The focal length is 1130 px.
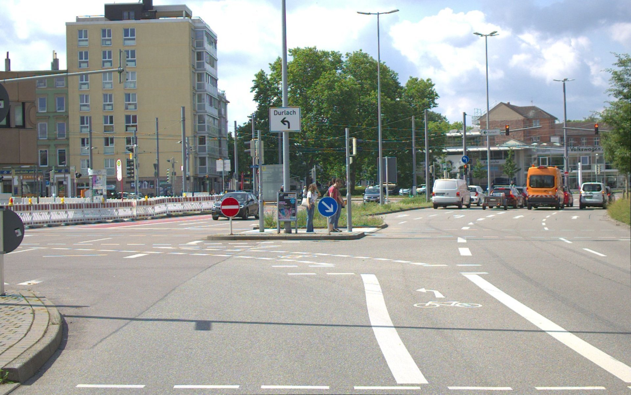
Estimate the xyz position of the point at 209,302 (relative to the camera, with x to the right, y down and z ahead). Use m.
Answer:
(-1.41, 1.46, 15.31)

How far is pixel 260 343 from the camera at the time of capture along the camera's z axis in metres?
11.2

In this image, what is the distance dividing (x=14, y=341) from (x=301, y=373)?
276 centimetres

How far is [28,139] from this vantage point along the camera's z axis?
190 ft

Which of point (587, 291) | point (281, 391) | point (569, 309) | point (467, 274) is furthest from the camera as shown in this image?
point (467, 274)

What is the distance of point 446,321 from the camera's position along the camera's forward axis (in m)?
13.3

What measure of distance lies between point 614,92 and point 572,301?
105 feet

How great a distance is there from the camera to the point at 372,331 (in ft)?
40.5

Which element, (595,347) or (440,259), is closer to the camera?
(595,347)

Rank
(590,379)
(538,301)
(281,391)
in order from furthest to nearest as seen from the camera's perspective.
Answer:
1. (538,301)
2. (590,379)
3. (281,391)

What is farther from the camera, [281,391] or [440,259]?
[440,259]

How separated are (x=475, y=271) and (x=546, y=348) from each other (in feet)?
32.8

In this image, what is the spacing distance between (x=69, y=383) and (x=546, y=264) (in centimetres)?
1544

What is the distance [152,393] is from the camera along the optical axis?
27.9ft

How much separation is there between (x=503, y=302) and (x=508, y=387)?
640cm

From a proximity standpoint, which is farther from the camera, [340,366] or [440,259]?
[440,259]

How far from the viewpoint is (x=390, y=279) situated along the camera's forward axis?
1904 cm

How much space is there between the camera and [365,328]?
12651 millimetres

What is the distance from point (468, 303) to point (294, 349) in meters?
4.97

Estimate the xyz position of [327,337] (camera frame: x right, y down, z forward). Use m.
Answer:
(0.15, 1.50, 11.80)

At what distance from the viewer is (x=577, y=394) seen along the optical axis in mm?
8595

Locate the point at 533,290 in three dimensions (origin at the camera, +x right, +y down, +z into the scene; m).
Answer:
(3.38, 1.47, 17.32)

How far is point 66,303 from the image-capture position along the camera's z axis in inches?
593
